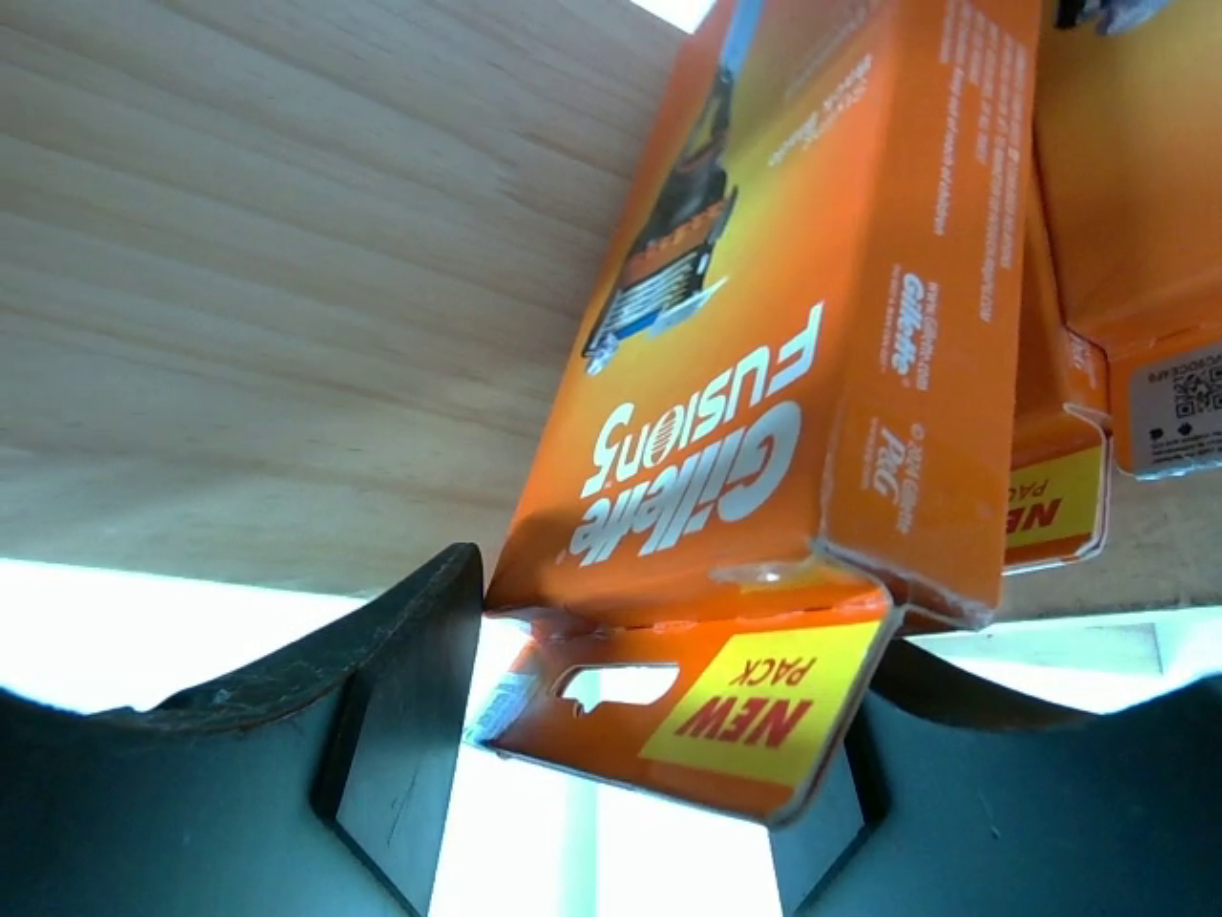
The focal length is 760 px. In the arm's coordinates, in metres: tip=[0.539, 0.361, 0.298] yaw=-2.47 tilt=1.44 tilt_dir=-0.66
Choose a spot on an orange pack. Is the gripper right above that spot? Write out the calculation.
Orange pack: at (770, 472)
Where the gripper would land: (592, 550)
Offset right in the image ≈ 0.068 m
Offset up in the image ≈ -0.012 m (measured in the arm's xy plane; from this camera angle, the point appears above the landing spot)
Image right, in the arm's axes = (cos(yaw), sin(yaw)) = (cos(-2.47), sin(-2.47)) = (-0.783, -0.622)
Image up, in the arm's axes = (-sin(yaw), cos(yaw)) = (0.622, -0.783)
Move = offset right × image right + offset up × image up = 0.068 × (-0.783, -0.622) + (-0.012) × (0.622, -0.783) = (-0.061, -0.033) m
Goal = tip + move = (0.539, 0.361) + (-0.061, -0.033) = (0.478, 0.328) m
Length of the move = √((-0.061)² + (-0.033)²) = 0.069 m
Lined up (within 0.02 m)? 0.069 ≥ 0.02, so no
